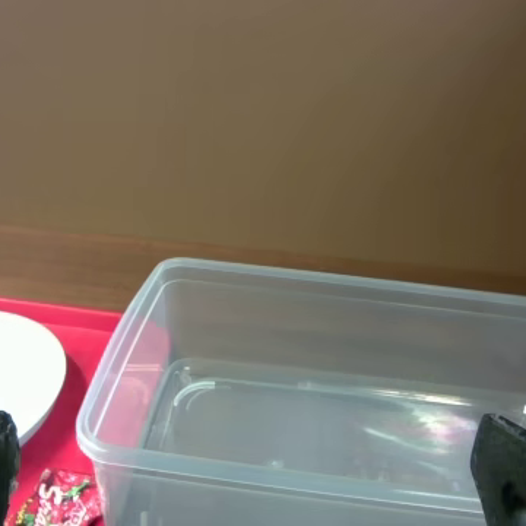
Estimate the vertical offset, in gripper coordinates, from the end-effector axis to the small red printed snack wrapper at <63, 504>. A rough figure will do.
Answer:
0.16 m down.
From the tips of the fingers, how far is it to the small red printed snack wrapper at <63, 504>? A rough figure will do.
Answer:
0.22 m.
